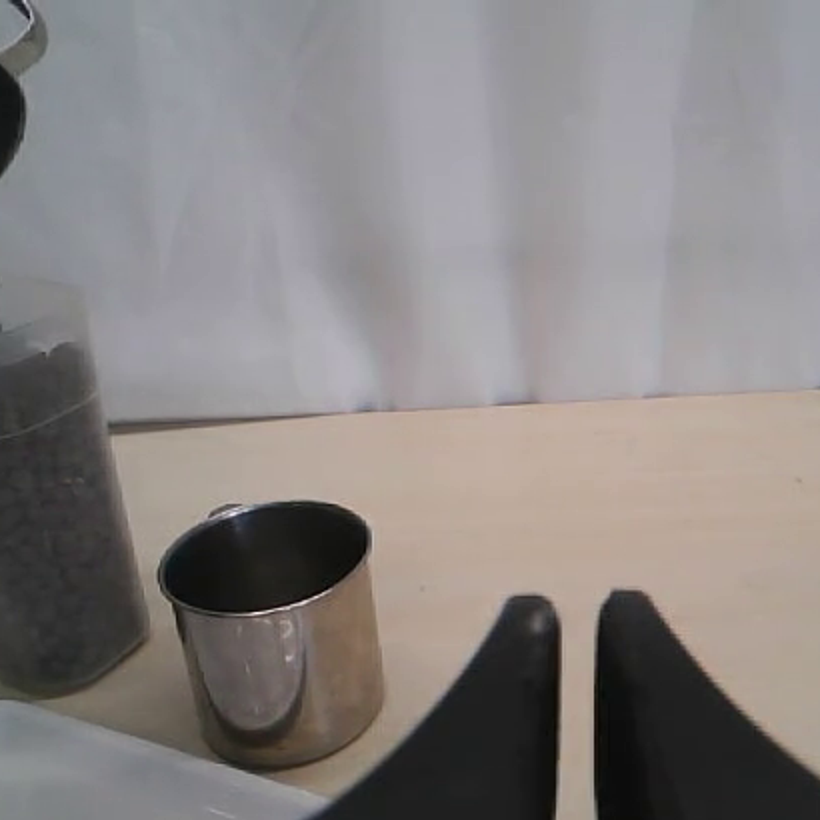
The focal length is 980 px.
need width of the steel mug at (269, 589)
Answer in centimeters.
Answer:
About 7.5 centimeters
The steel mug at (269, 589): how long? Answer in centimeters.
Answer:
About 11.0 centimeters
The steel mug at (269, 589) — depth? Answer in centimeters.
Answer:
About 44.2 centimeters
